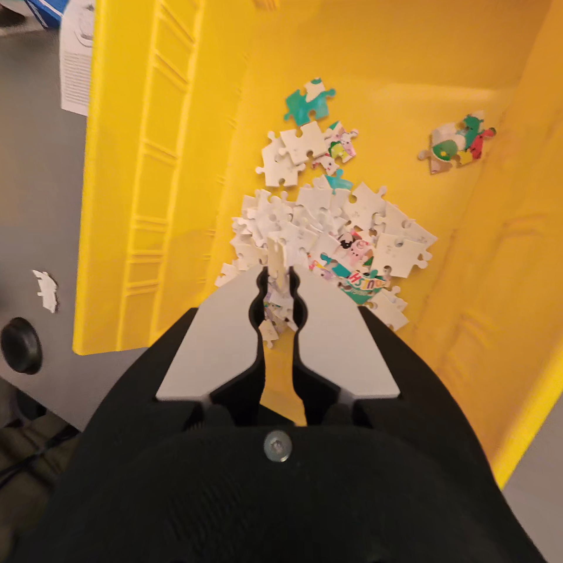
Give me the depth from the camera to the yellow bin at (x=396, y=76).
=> 6.1 in
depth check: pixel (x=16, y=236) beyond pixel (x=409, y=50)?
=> yep
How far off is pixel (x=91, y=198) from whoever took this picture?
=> 5.1 in
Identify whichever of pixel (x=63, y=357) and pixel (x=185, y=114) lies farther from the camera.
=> pixel (x=63, y=357)
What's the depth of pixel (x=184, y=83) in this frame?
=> 6.0 in
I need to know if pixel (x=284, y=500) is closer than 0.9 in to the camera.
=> nope
